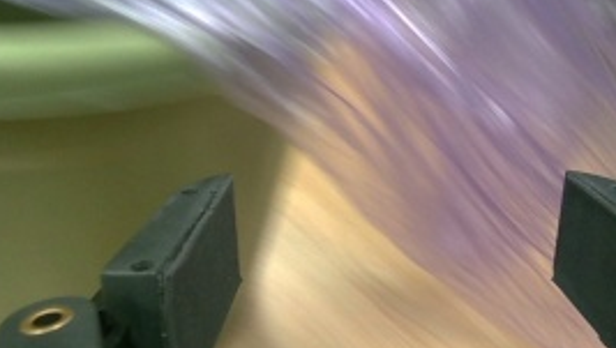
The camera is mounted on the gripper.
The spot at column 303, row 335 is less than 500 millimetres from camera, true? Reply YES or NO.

YES

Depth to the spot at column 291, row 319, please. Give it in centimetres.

27 centimetres

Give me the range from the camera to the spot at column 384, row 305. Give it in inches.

11 inches

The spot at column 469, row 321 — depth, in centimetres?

29 centimetres

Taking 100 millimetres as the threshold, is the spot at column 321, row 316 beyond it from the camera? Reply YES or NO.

YES

